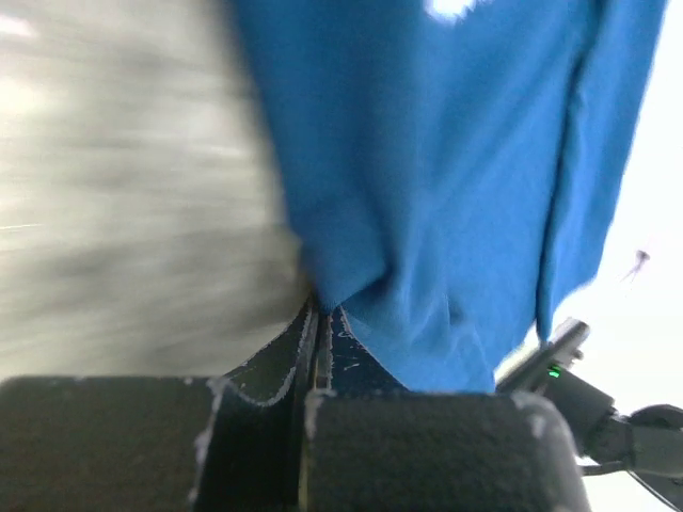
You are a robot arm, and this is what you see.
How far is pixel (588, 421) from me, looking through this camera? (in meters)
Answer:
Around 0.34 metres
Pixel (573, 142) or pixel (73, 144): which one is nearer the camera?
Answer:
Pixel (73, 144)
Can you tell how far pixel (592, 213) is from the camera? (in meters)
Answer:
Around 0.31 metres
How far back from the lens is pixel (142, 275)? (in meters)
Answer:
Around 0.11 metres
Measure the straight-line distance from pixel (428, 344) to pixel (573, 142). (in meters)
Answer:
Around 0.15 metres
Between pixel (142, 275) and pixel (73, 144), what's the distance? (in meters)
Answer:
Around 0.04 metres
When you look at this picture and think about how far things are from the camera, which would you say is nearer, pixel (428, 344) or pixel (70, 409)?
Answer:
Pixel (70, 409)
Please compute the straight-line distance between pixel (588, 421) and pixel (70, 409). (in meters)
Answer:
Around 0.41 metres
